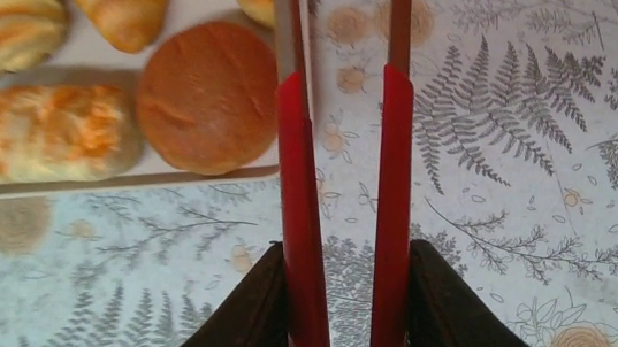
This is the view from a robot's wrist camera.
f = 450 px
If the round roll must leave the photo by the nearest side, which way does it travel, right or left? left
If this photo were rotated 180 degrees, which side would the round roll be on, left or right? right
